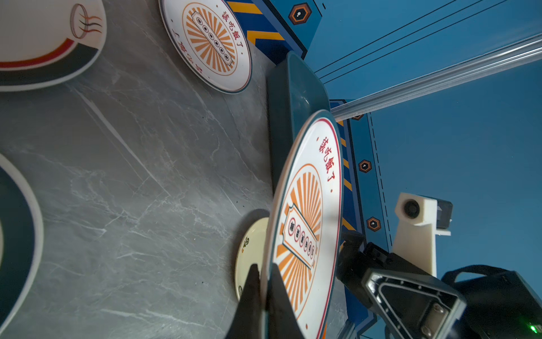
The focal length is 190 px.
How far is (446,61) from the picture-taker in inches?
21.45

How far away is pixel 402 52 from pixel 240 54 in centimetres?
44.4

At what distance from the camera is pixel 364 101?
0.711 meters

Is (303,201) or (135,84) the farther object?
(135,84)

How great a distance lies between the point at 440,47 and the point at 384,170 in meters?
0.354

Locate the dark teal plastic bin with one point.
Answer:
(293, 97)

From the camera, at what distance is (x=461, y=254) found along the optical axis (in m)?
0.531

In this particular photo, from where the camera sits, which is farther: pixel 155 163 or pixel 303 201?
pixel 155 163

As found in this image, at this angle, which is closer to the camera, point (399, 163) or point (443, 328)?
point (443, 328)

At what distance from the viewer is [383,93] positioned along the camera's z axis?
2.205 ft

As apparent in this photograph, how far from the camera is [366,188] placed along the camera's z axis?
27.65 inches

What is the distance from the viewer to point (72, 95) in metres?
0.183

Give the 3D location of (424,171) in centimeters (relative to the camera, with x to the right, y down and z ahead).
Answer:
(51.1, 1.4, 60.4)

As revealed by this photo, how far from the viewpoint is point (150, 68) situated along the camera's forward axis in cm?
24.4

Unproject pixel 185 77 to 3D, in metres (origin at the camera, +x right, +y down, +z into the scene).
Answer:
(-0.117, -0.123, 0.283)

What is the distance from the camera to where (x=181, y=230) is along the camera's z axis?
0.803ft

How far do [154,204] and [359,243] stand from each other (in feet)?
0.882

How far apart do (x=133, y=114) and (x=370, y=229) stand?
0.752 metres
